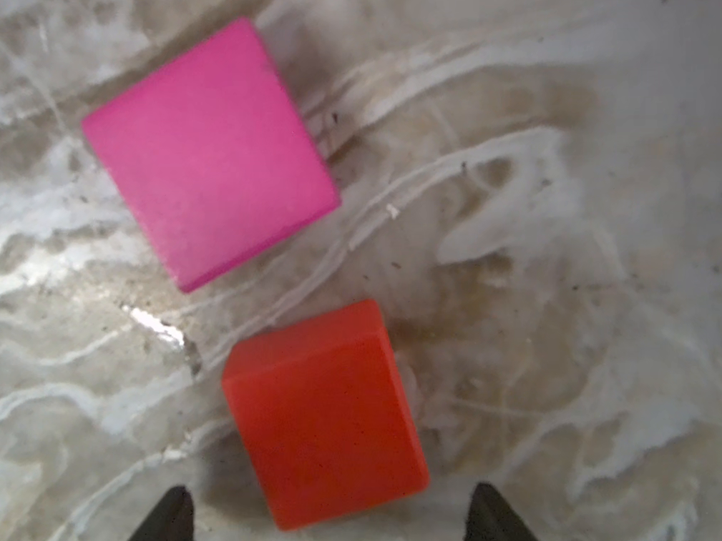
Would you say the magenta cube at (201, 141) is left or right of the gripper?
Left.
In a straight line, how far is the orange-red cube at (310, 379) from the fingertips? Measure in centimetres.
Approximately 3.1 cm.
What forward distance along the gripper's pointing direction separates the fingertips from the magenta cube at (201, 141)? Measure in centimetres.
Approximately 1.0 cm.
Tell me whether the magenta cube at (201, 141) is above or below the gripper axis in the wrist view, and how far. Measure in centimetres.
Up by 6.7 cm.
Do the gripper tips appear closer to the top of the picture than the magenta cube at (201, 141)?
No.
